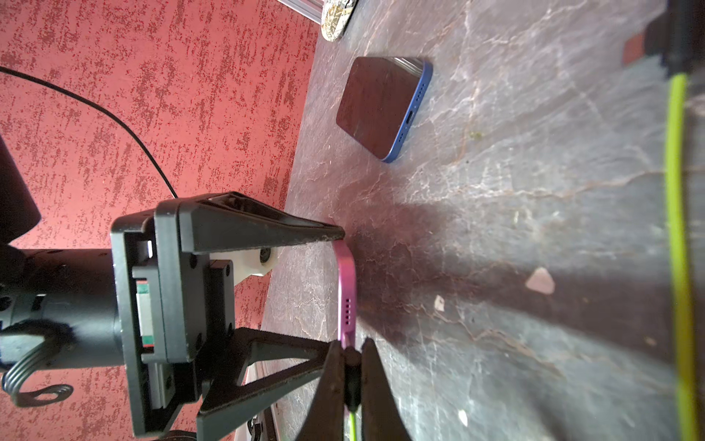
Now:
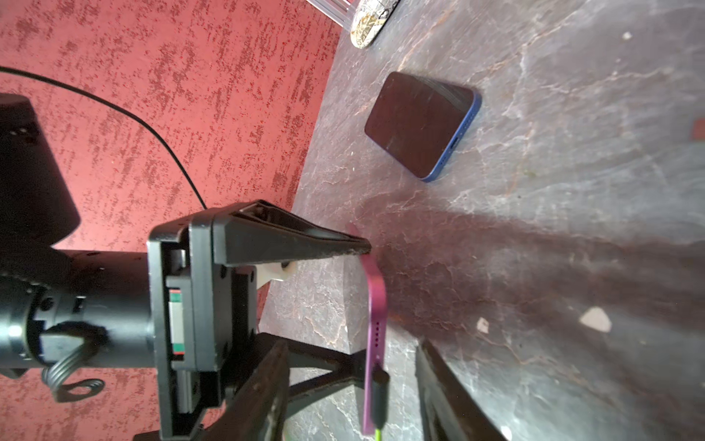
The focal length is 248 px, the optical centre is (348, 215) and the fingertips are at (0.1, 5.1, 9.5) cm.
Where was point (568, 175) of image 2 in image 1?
[510, 129]
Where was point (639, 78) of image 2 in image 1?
[571, 10]
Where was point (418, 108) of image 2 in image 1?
[378, 88]
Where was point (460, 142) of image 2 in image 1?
[415, 116]
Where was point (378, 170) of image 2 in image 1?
[350, 159]
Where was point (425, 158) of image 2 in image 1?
[385, 137]
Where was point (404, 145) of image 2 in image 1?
[367, 129]
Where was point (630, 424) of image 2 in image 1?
[576, 394]
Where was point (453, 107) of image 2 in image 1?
[406, 79]
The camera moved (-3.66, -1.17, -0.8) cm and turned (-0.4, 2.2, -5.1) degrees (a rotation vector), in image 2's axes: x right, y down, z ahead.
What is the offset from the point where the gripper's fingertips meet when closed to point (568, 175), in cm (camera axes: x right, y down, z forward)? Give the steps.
Same point in image 1: (510, 129)
Lens distortion: small
Corrected for the turn = (510, 129) rotated by (0.4, -2.2, 5.1) degrees = (504, 143)
Shift in x = 504 - 568 = -64 px
Pixels from centre = 504 - 348 = 156 px
Depth = (focal length * move right - pixels from centre * move ahead) / shift = (248 * (-3.66) - 156 * (-0.8)) / (-64) = (-907.68 - (-124.8)) / (-64) = -782.88 / (-64) = 12.2 cm
Right of the camera = (x - centre x) * depth / focal length = (568 - 348) * 12.2 / 248 = 10.8 cm
Down from the camera = (y - centre y) * depth / focal length = (175 - 215) * 12.2 / 248 = -2.0 cm
From the fingertips = (right, down, depth) - fingertips = (10.8, -2.0, 12.2) - (0.1, 5.1, 9.5) = (10.7, -7.1, 2.7) cm
Would the fingertips close on that exact spot? no
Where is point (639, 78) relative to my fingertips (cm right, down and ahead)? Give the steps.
Same point in image 1: (571, 10)
Lens distortion: small
Corrected for the turn = (571, 10) rotated by (0.4, -2.2, 5.1) degrees = (572, 34)
Shift in x = 572 - 639 = -67 px
Pixels from centre = 572 - 348 = 224 px
Depth = (focal length * move right - pixels from centre * move ahead) / shift = (248 * (-3.66) - 224 * (-0.8)) / (-67) = (-907.68 - (-179.2)) / (-67) = -728.48 / (-67) = 10.9 cm
Right of the camera ≈ 12.9 cm
Down from the camera ≈ -5.7 cm
From the fingertips = (right, down, depth) - fingertips = (12.9, -5.7, 10.9) - (0.1, 5.1, 9.5) = (12.8, -10.8, 1.4) cm
Would the fingertips close on that exact spot? no
